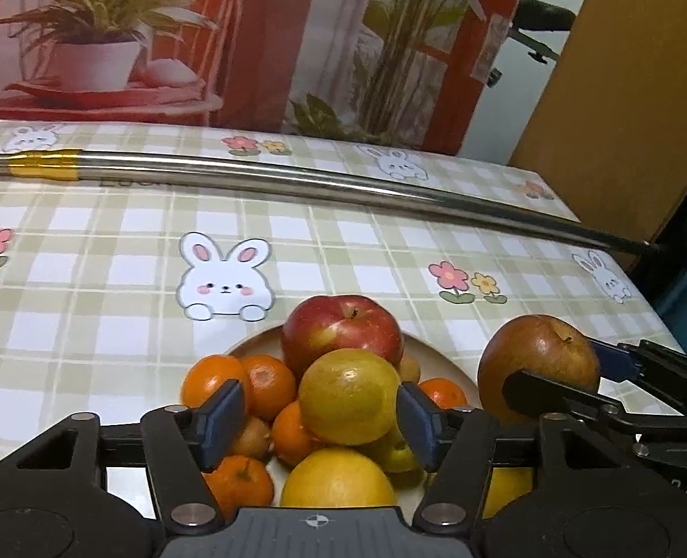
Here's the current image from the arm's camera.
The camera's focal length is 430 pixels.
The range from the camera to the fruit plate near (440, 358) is 27 cm.
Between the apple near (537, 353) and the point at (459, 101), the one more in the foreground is the apple near (537, 353).
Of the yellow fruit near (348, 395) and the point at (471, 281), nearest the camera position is the yellow fruit near (348, 395).
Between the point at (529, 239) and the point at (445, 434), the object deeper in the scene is the point at (529, 239).
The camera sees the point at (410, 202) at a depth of 43 cm.
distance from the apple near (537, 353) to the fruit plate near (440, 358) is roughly 10 cm
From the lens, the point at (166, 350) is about 24 cm away.
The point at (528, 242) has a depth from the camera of 48 cm.
